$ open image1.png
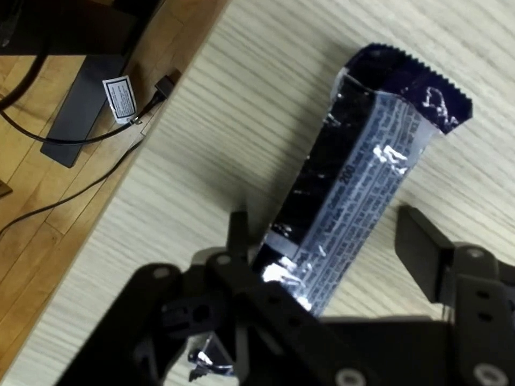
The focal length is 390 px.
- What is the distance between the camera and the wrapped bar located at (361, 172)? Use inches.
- roughly 5.3 inches
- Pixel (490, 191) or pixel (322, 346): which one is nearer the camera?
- pixel (322, 346)
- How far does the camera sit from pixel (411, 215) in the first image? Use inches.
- roughly 6.1 inches
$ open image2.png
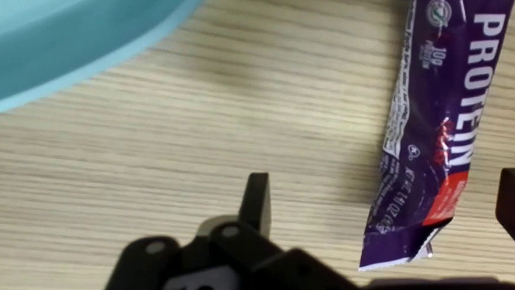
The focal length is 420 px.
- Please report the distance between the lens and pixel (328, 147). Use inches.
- roughly 7.6 inches
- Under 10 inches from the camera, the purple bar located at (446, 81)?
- yep
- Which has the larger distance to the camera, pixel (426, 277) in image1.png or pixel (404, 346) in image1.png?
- pixel (426, 277) in image1.png
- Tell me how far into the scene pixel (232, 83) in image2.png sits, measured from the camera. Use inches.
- roughly 6.8 inches
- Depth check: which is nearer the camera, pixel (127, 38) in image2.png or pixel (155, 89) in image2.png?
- pixel (127, 38) in image2.png
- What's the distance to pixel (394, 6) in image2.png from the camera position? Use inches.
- roughly 6.2 inches
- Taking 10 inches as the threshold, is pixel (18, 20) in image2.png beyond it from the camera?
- nope
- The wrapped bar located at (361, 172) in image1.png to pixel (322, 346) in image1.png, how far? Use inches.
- roughly 2.9 inches
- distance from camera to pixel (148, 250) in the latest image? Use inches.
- roughly 4.3 inches
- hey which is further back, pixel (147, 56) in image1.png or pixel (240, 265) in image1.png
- pixel (147, 56) in image1.png
